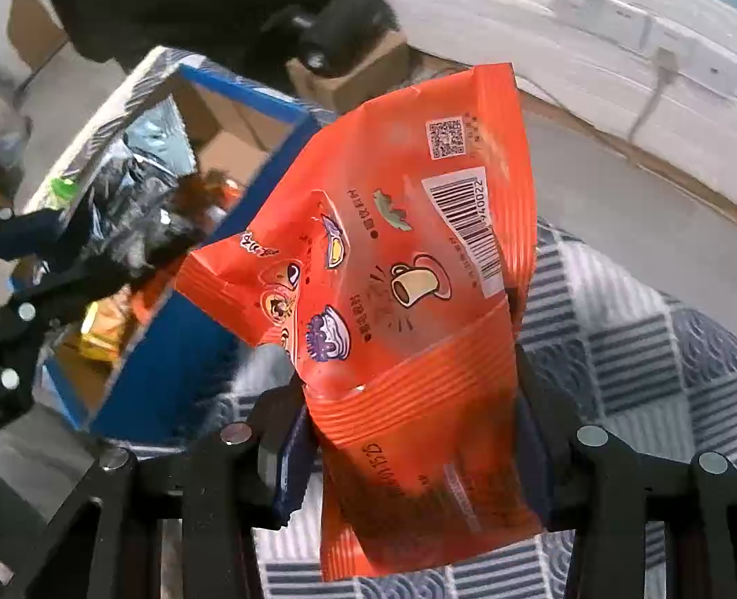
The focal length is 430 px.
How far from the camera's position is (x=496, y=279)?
0.299 feet

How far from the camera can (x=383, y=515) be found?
0.341 feet

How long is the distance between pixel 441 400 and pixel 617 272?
0.933 ft

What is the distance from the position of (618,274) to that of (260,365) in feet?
1.005

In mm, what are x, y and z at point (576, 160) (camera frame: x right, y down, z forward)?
(419, -275, 752)

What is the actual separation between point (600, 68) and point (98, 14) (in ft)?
3.031

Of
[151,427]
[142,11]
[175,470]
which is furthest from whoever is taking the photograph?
[142,11]

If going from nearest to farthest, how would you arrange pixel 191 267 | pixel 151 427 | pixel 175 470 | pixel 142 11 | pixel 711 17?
pixel 175 470
pixel 191 267
pixel 151 427
pixel 711 17
pixel 142 11

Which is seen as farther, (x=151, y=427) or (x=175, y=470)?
(x=151, y=427)

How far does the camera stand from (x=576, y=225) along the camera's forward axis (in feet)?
2.372

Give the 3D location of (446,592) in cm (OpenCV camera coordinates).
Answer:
(5.3, 23.6, 27.6)

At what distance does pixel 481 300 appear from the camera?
0.090m

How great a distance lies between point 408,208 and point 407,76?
0.977 m

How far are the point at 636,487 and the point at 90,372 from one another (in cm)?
42.9

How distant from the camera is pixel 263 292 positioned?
106 mm

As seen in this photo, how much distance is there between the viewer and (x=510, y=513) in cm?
10.1

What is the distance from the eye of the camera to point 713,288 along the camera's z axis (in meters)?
0.610

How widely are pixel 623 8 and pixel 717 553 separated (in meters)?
0.732

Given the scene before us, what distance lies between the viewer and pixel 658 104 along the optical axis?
22.43 inches

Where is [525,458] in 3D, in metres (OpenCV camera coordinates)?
(0.033, 0.036, 0.084)

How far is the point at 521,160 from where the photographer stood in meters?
0.092

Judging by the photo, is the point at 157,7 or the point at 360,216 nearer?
the point at 360,216

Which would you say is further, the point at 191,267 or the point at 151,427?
the point at 151,427
